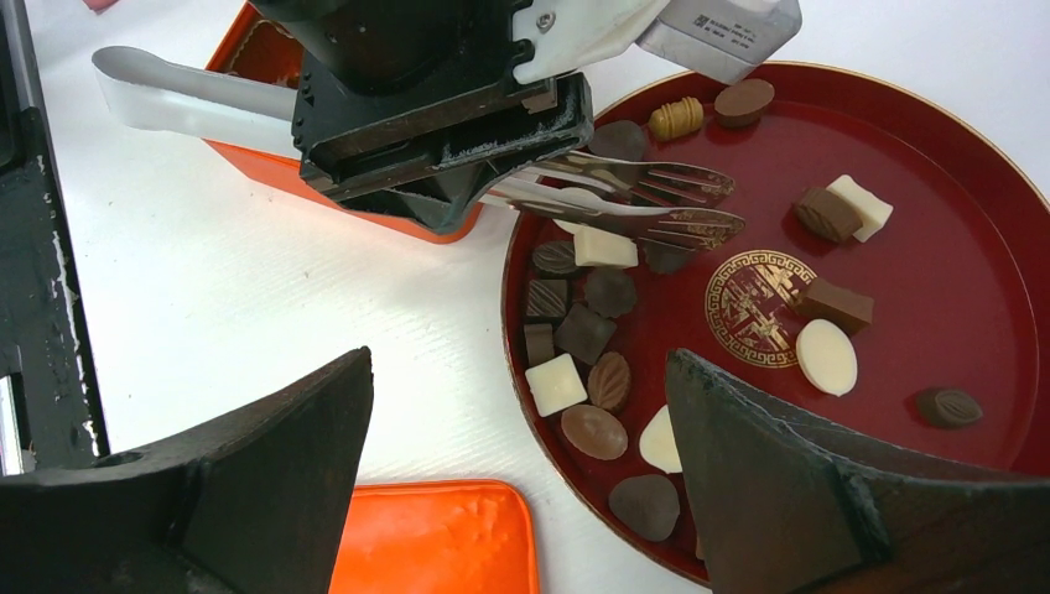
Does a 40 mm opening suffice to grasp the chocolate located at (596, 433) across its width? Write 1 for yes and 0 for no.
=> 1
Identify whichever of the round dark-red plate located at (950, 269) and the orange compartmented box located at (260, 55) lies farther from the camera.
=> The orange compartmented box
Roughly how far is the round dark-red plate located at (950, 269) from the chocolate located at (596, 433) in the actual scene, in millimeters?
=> 224 mm
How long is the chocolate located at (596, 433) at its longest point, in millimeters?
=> 36 mm
